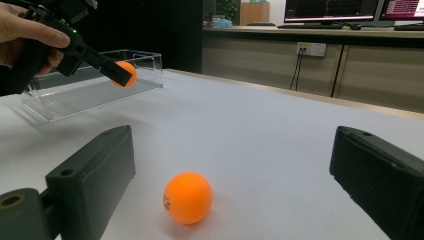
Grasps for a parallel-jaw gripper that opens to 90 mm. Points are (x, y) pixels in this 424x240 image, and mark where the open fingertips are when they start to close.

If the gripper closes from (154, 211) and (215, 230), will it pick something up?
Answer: Yes

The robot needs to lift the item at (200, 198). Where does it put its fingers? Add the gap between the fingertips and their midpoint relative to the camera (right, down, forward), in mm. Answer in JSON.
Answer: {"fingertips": [[151, 216], [226, 206]], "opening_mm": 62, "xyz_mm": [-18, 75, 178]}

